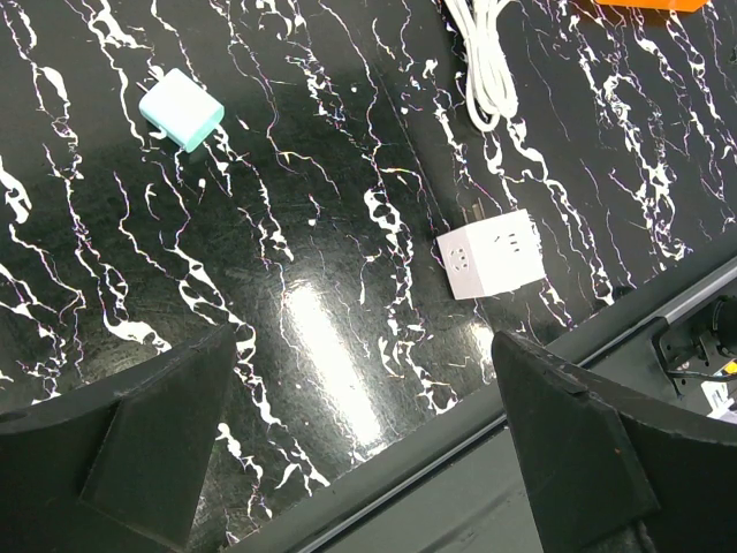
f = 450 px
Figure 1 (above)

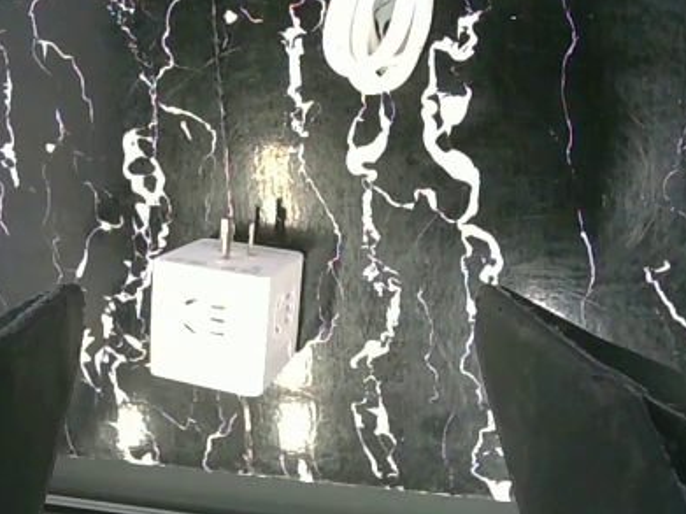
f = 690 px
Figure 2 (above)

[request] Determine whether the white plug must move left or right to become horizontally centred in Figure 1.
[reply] Left
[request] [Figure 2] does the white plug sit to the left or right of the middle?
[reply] Left
